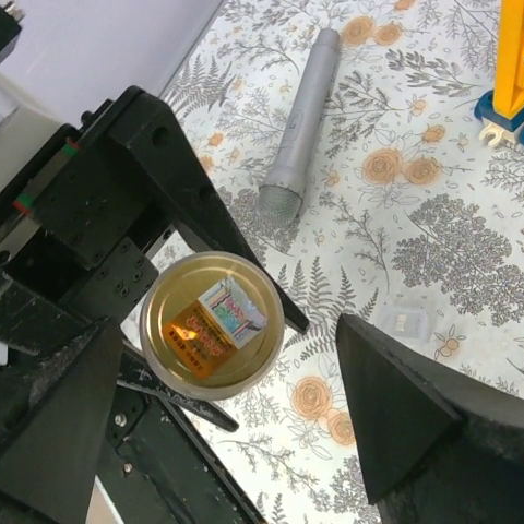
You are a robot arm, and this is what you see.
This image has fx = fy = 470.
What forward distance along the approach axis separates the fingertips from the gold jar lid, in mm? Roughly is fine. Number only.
10
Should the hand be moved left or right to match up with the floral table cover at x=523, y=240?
right
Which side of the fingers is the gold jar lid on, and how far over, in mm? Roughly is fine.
left: 6
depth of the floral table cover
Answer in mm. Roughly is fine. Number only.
380
